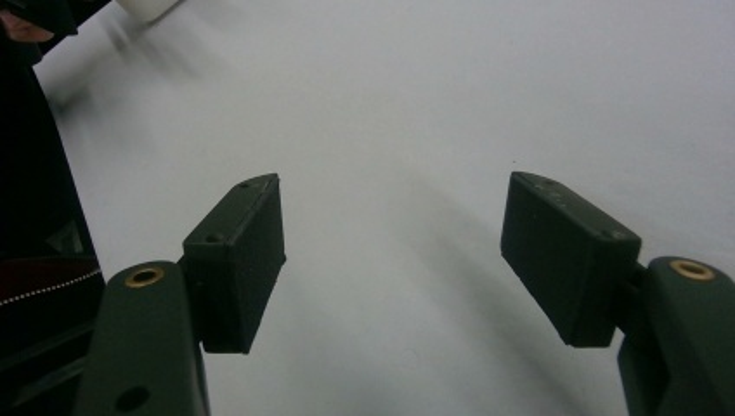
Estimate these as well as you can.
Not the pixel distance, the real one: how far is the spot at (503, 37) from the spot at (527, 396) (centimeters)? Roughly is fine. Spell it out.
seventeen centimetres

Camera-to-spot at (503, 37) range (centimeters)? Roughly is fine. Spell it out.
twenty centimetres

depth from camera for the spot at (54, 52)
I need it in centimeters. Roughly is fine. Spell it out.
forty-four centimetres

